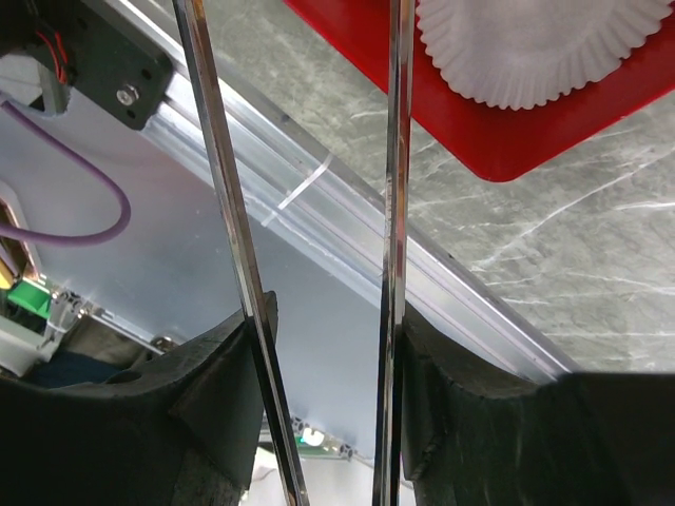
- What's farther from the viewpoint: the spot at pixel (170, 286) or the spot at pixel (446, 57)?
= spot at pixel (170, 286)
- How far away from the viewer does the spot at pixel (78, 367) sit (cm)? Roughly is fine.
= 79
- The spot at pixel (50, 202) is further than the spot at pixel (322, 64) by how much (cm)? Roughly is fine.
= 20
- Between the spot at pixel (50, 202) and the spot at pixel (185, 130), how far is it (cm)? Roughly is fine.
= 23
